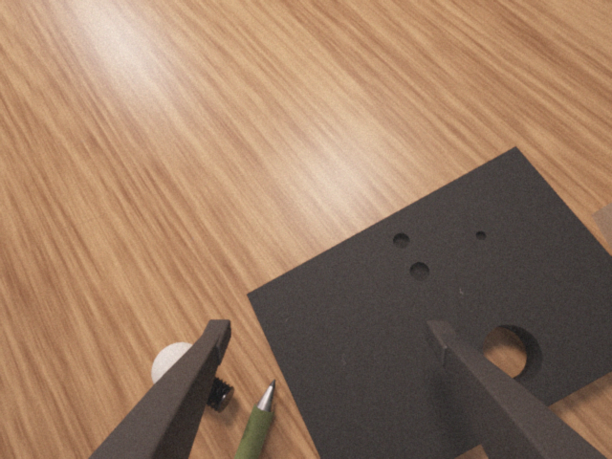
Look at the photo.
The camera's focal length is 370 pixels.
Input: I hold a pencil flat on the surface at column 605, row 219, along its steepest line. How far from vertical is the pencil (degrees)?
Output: 0
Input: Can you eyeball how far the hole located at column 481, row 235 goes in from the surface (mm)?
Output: 3
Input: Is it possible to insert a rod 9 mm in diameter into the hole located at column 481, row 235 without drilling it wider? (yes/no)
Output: No
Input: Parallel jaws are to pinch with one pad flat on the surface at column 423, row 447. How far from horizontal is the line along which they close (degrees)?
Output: 90
